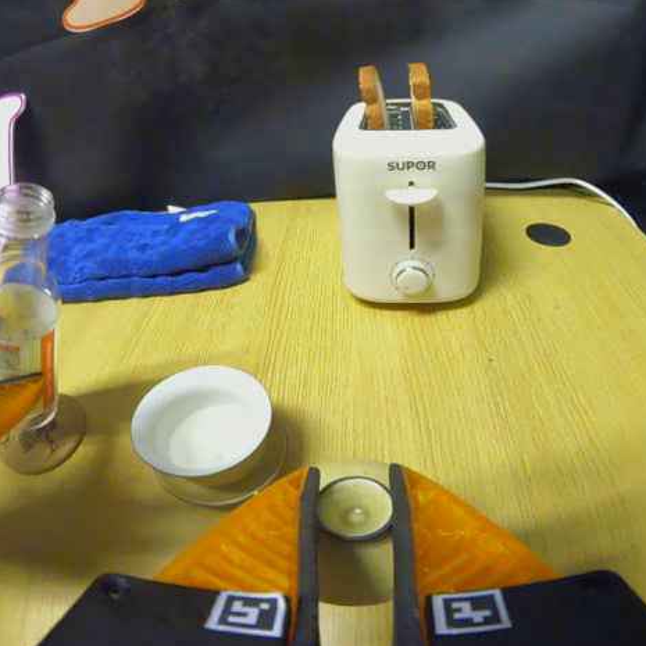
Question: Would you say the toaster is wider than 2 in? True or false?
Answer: true

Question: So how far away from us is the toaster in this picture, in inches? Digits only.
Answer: 12.9

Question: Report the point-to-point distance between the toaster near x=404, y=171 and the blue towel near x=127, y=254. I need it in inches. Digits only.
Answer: 14.1

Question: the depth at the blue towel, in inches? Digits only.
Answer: 19.3

